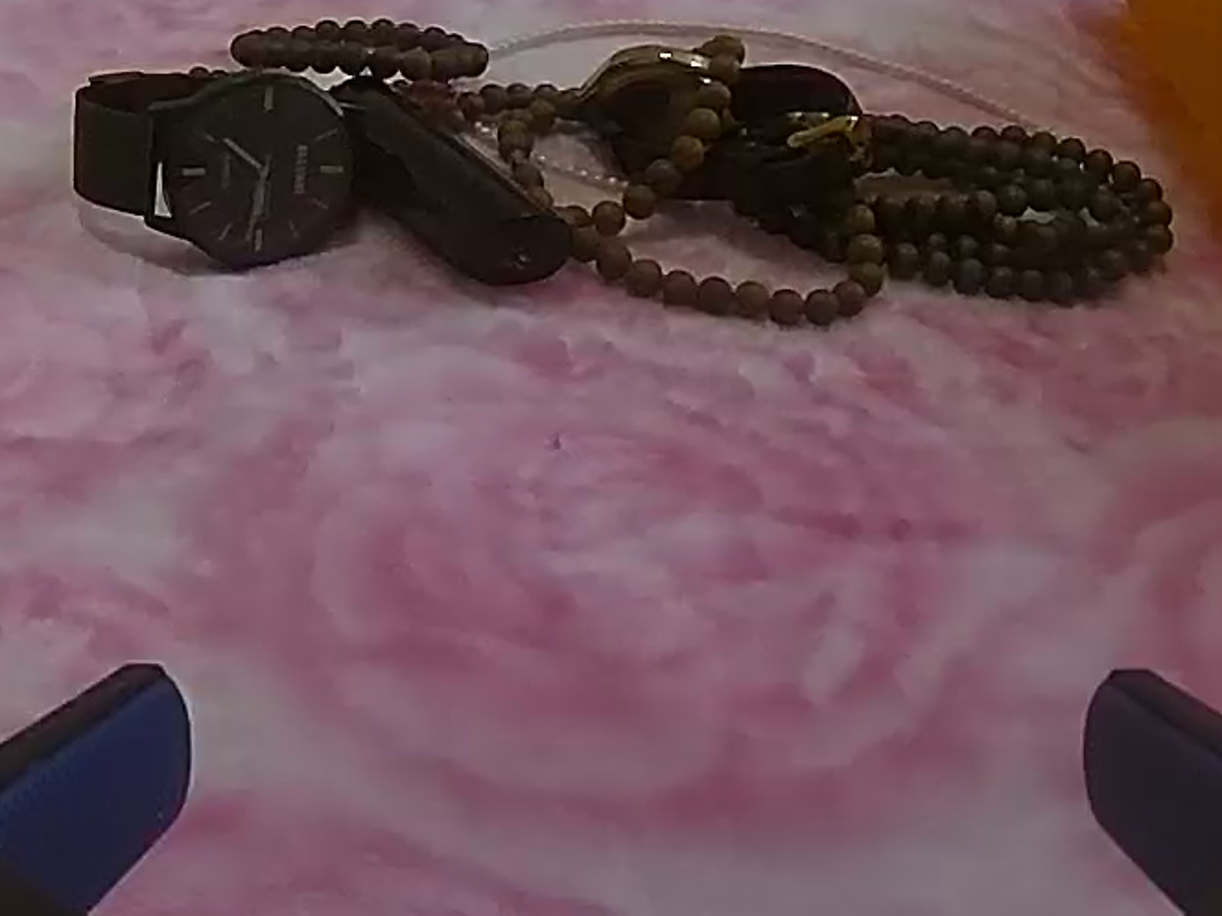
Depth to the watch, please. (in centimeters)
27.5 centimetres
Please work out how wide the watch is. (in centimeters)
3.9 centimetres
